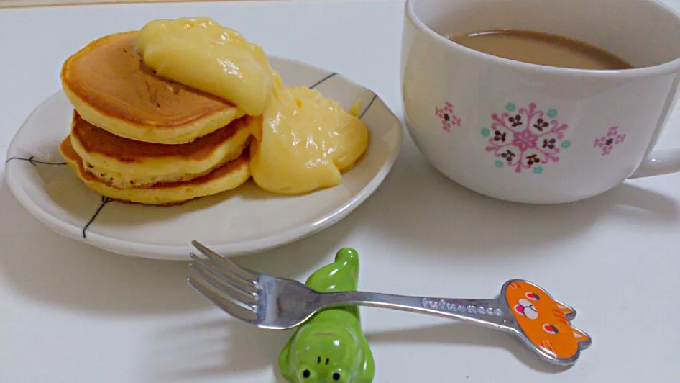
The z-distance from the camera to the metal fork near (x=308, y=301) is 306 mm.
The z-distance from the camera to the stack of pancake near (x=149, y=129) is 332 mm.
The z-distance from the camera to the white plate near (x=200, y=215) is 352 mm.
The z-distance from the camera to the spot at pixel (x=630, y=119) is 327 mm.
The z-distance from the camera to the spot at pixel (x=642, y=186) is 387 mm.
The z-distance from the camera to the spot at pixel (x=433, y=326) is 316 mm.
